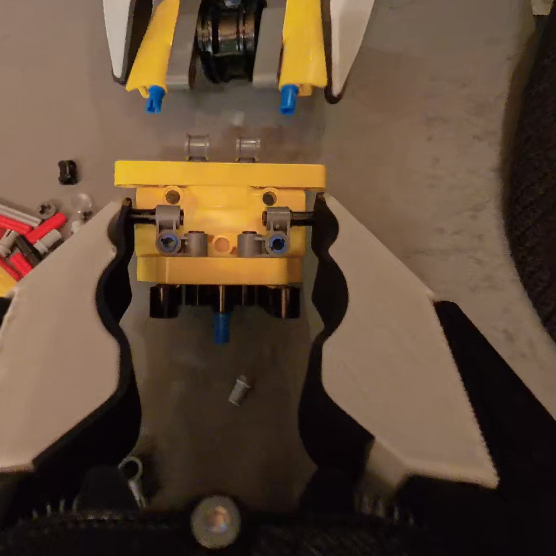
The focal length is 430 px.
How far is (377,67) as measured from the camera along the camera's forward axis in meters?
0.220

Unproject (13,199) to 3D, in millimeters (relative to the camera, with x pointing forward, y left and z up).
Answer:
(158, 106, 31)

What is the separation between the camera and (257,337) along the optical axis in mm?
168

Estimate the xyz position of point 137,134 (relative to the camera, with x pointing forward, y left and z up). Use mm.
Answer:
(179, 63, 64)

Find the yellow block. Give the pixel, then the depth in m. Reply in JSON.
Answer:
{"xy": [218, 232], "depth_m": 0.136}

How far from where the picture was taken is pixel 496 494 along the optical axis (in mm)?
66

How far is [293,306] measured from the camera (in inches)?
5.27

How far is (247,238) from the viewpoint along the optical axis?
5.07 inches

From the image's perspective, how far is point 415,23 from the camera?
0.771ft

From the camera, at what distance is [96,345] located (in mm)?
78

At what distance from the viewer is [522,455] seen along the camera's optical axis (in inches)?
2.79
